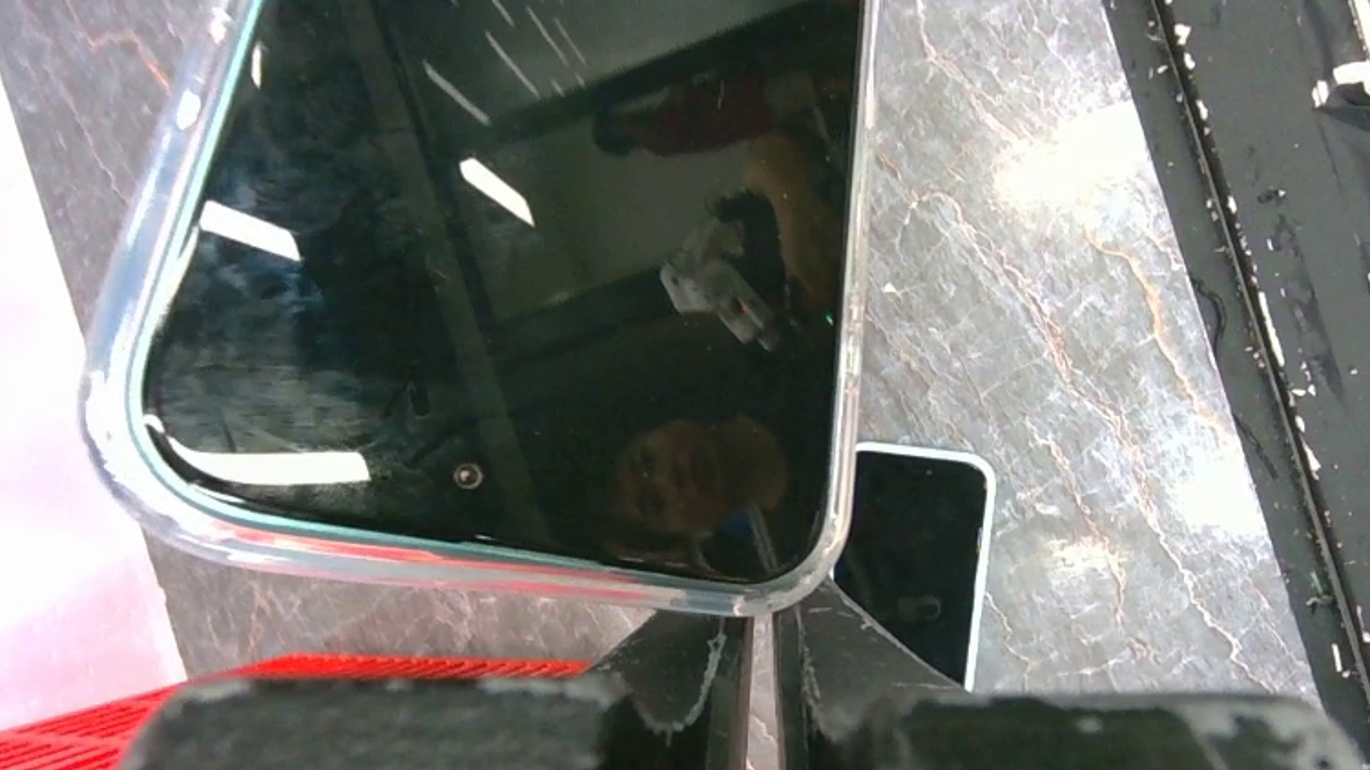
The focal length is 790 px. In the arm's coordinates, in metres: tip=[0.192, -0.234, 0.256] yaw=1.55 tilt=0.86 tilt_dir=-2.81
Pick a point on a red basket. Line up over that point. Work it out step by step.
Red basket: at (53, 756)
Going straight down, the gripper lands at: (958, 435)
Error right in the image ≈ -0.351 m
Error up in the image ≈ -0.134 m
Image right, in the arm's axes = (cos(yaw), sin(yaw)) = (cos(1.55), sin(1.55)) = (0.021, 1.000)
Image up, in the arm's axes = (-sin(yaw), cos(yaw)) = (-1.000, 0.021)
Move = error right * image right + error up * image up = -0.351 * (0.021, 1.000) + (-0.134) * (-1.000, 0.021) = (0.127, -0.354) m
Target = tip + move = (0.192, -0.234) + (0.127, -0.354) = (0.319, -0.588) m
Length of the move = sqrt(0.127^2 + (-0.354)^2) = 0.376 m
Lined up to begin with (within 0.02 m)? 0.376 >= 0.02, so no
